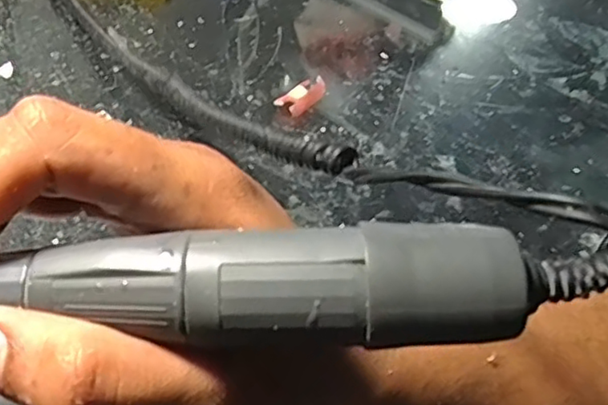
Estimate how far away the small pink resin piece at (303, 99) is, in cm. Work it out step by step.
Endpoints: (275, 106), (321, 76)
Actual span ≈ 3.2 cm
Apparent span = √((321 - 275)² + (106 - 76)²) = 55 px
Focal length ≈ 640 px
Depth = focal length · actual span / apparent span = 640 · 3.2 / 55 = 37.2 cm
